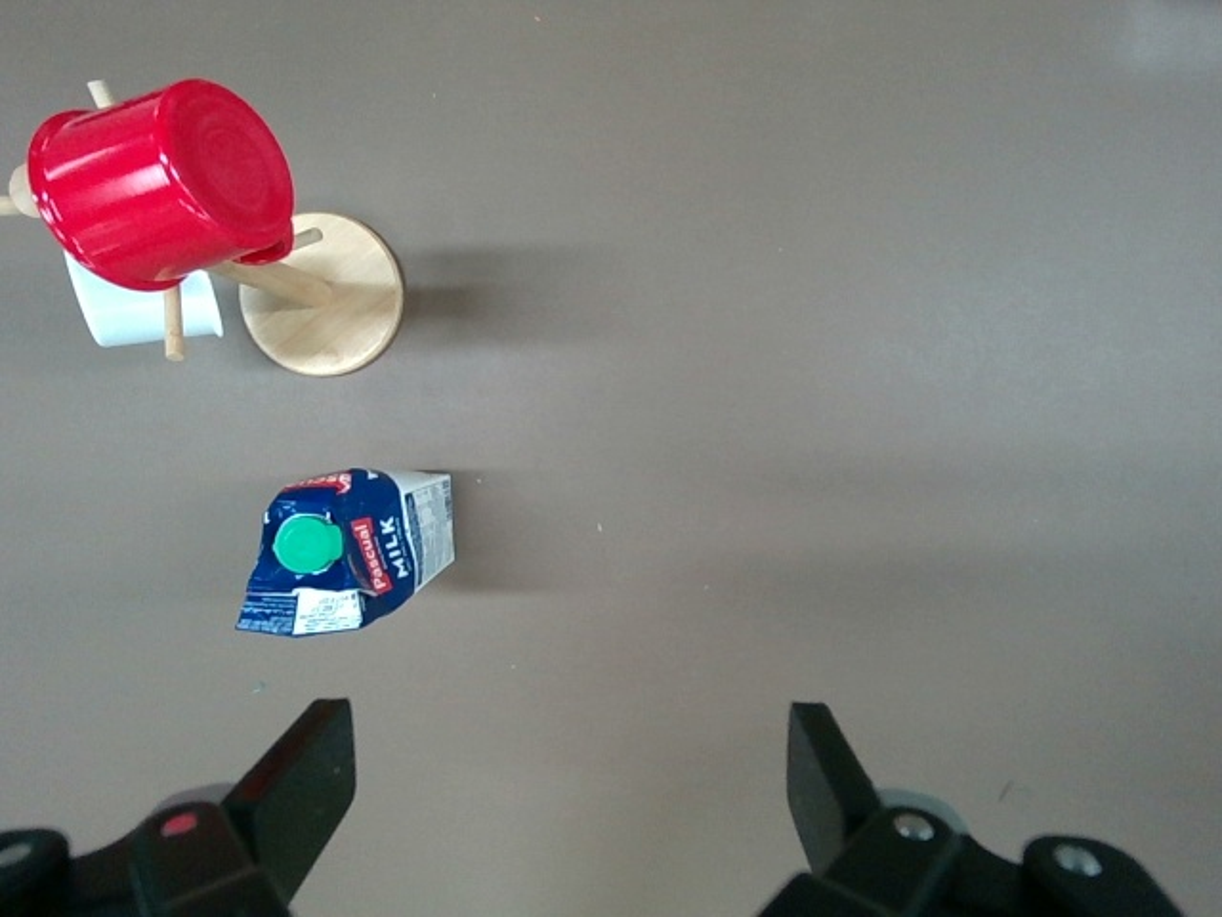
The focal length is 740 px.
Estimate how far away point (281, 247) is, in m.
0.344
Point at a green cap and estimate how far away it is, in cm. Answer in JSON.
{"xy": [308, 545], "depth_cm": 39.8}
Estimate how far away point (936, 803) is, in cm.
61.1
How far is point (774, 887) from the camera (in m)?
0.620
